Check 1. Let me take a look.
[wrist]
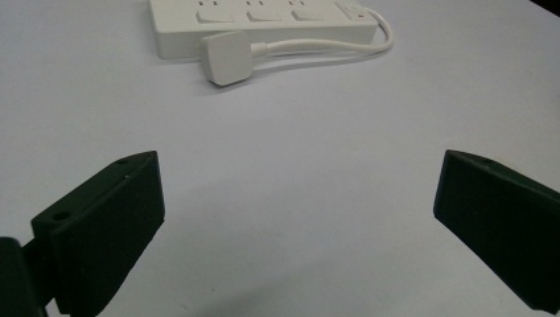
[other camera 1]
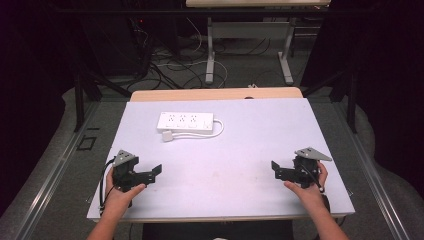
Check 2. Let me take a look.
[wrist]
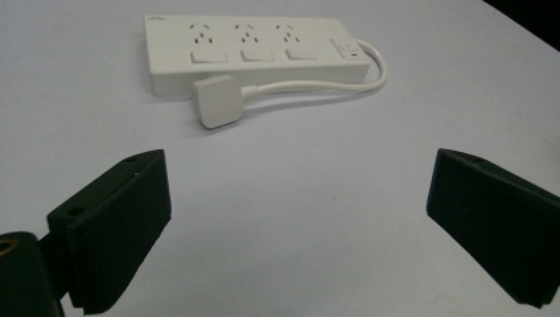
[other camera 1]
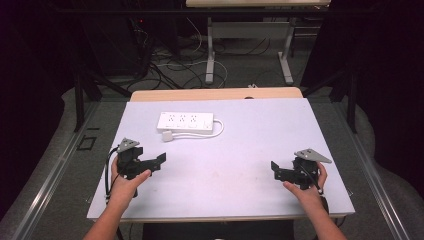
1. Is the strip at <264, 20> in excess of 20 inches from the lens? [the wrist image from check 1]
Nope.
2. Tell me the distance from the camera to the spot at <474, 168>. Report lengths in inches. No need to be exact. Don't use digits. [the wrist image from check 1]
Three inches.
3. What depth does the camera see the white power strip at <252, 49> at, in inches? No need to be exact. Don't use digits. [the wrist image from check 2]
Ten inches.
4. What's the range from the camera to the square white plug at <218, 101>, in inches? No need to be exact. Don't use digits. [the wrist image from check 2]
Nine inches.
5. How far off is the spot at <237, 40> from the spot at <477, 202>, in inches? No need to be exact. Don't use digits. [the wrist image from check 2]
Ten inches.
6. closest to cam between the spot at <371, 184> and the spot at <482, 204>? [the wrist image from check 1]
The spot at <482, 204>.
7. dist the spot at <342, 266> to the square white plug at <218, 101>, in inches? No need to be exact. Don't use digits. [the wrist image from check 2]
Six inches.
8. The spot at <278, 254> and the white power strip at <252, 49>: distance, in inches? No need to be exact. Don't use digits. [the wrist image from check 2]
Seven inches.
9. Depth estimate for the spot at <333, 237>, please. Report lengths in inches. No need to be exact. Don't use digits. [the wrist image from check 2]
Eight inches.
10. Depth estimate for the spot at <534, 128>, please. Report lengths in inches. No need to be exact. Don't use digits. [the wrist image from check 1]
Ten inches.
